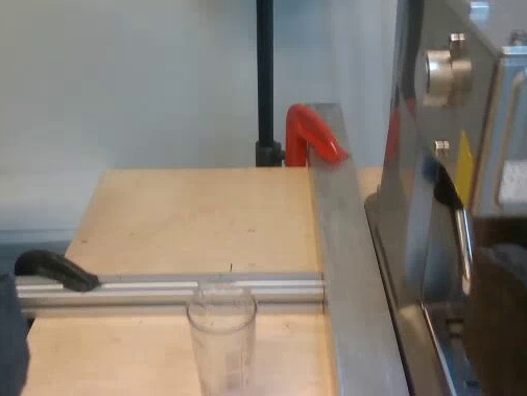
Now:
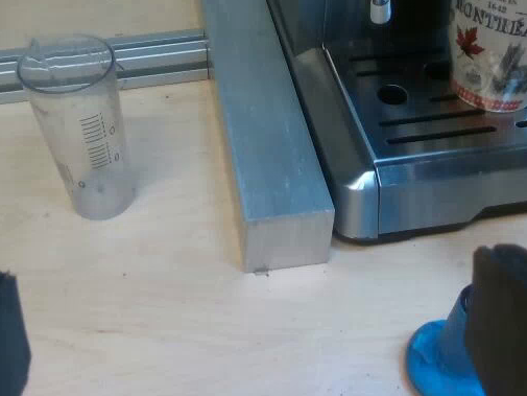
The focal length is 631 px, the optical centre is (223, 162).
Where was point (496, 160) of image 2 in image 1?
out of view
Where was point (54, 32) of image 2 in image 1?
[201, 258]
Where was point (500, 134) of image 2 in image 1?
out of view
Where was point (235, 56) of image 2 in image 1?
[347, 305]
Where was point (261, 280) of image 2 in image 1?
out of view
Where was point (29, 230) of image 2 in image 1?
out of view
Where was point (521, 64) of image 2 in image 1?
out of view
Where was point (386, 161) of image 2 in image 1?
out of view
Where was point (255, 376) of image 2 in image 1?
out of view
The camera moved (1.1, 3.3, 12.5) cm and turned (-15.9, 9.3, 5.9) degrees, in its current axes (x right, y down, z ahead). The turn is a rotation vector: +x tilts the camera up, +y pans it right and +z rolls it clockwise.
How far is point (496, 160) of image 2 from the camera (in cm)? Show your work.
Match in image 1: out of view, so can't triangulate
Depth ≈ 35.8 cm
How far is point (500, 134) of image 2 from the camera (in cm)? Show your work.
Match in image 1: out of view, so can't triangulate
Depth ≈ 36.7 cm
